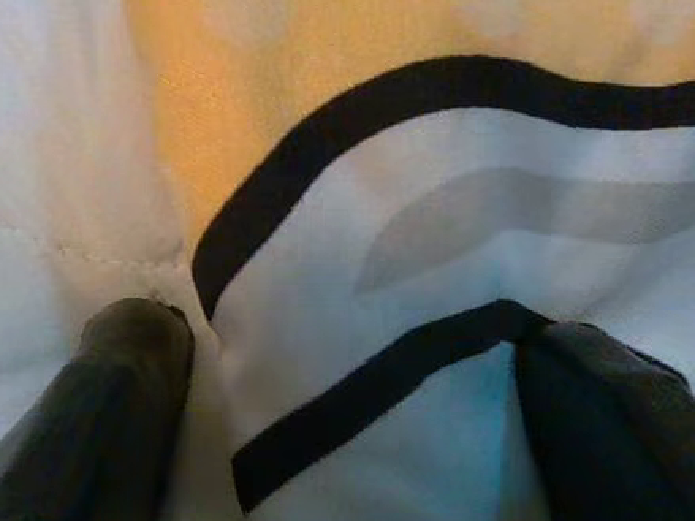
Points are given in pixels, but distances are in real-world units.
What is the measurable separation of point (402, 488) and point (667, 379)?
34mm

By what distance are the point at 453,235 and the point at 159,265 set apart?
1.69 inches

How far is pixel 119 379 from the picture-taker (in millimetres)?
71

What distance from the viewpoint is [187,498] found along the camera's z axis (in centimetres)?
8.4

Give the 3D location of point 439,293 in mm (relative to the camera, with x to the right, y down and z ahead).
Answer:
(12, 5, 87)

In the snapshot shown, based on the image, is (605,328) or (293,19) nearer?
(293,19)

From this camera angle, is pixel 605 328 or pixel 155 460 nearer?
pixel 155 460

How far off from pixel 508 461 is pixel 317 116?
53 mm

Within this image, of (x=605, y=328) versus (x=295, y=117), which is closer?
(x=295, y=117)

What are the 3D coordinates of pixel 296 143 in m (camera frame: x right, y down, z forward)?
(-0.006, -0.014, 0.080)

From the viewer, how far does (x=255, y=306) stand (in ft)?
0.26

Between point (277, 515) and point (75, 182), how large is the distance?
56 millimetres

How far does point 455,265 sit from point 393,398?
0.02m

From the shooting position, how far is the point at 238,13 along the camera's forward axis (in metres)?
0.08

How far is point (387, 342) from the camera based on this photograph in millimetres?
84

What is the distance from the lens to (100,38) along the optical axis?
8.7 centimetres

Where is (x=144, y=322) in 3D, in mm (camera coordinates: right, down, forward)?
(-27, 8, 83)

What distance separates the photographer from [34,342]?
0.311 ft

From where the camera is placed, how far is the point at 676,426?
0.07 meters

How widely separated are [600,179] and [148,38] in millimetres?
67

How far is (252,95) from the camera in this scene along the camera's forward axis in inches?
3.13
